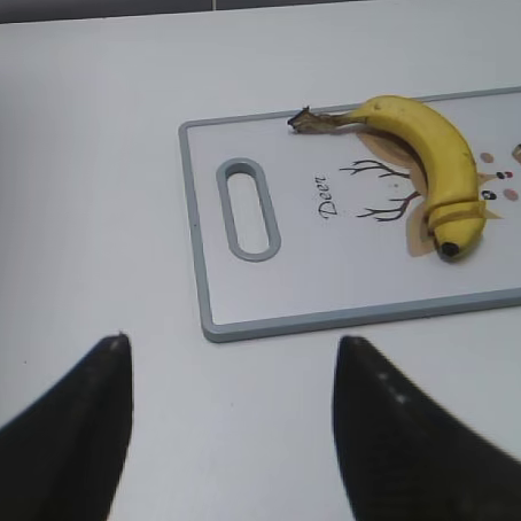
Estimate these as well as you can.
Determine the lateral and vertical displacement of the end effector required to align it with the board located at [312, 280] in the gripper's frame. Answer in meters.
0.061 to the right, then 0.106 down
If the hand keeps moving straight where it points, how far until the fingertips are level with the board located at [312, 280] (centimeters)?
26.9
